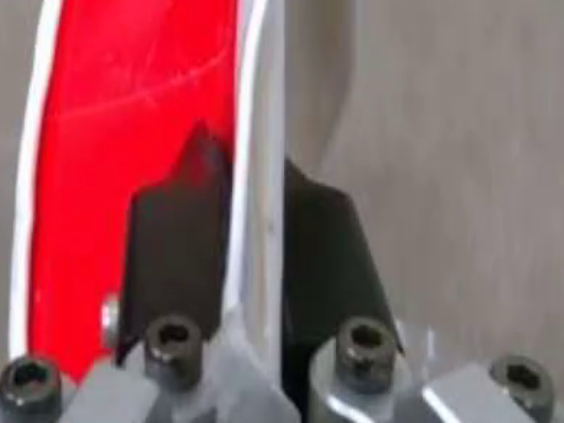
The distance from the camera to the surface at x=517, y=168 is 326 mm.
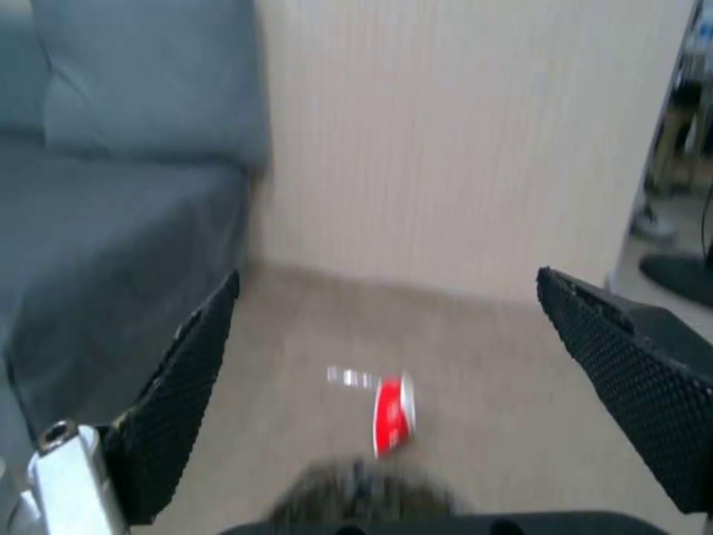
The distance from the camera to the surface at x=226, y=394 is 805 mm.
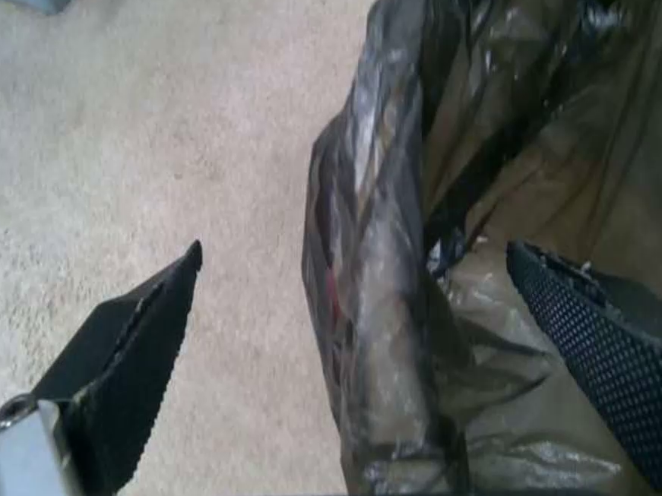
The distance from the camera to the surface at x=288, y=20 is 451 mm.
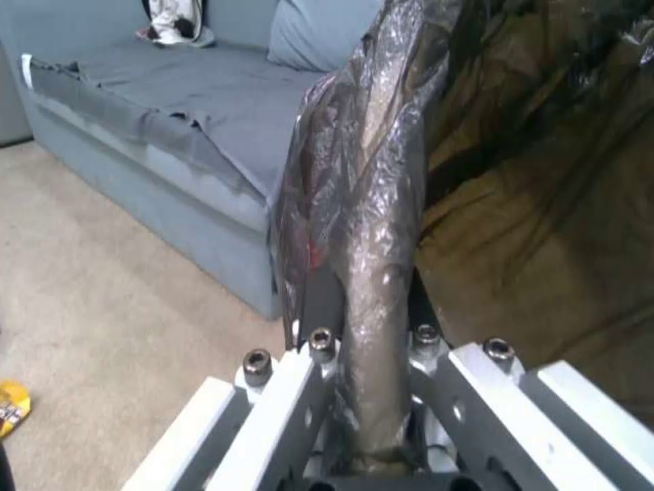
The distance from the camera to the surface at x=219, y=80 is 951 mm.
